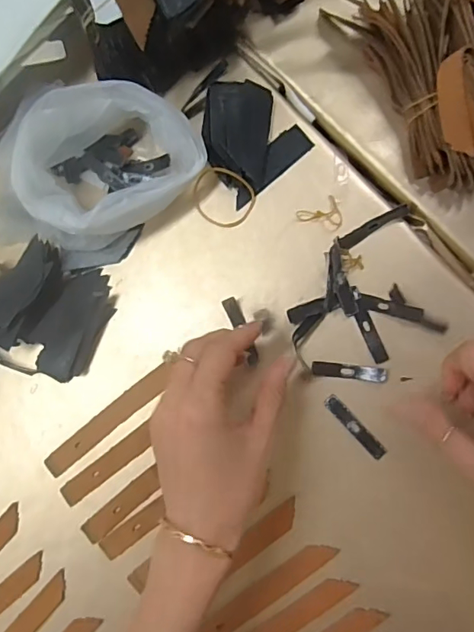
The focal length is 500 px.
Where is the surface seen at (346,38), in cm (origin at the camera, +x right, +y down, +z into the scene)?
(8.1, -20.5, 37.4)

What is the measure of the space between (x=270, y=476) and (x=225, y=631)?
0.370ft

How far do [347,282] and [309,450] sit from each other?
123mm

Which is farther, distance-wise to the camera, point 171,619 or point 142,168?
point 142,168

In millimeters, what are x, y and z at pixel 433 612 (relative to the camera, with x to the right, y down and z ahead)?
(132, 200, 342)

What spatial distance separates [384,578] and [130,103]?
1.221 feet

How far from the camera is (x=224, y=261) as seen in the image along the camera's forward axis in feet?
1.242

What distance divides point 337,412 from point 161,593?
163 mm

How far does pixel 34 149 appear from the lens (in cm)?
33.6

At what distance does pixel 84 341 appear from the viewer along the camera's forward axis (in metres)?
0.375

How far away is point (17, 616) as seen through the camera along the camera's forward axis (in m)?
0.375

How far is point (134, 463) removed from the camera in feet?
1.228

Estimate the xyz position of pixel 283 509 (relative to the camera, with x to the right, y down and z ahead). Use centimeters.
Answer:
(3.3, 13.7, 35.7)

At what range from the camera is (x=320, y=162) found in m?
0.375

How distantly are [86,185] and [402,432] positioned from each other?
0.303 m

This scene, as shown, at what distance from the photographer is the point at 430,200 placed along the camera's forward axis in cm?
36.4

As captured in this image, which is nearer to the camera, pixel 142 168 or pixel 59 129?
pixel 59 129

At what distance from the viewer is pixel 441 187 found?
14.15 inches

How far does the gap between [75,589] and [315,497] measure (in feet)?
0.626

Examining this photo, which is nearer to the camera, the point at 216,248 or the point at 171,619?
the point at 171,619

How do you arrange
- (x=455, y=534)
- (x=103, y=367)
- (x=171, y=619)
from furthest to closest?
1. (x=103, y=367)
2. (x=455, y=534)
3. (x=171, y=619)

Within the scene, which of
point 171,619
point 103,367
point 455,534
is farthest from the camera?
point 103,367

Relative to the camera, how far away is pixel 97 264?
391 millimetres
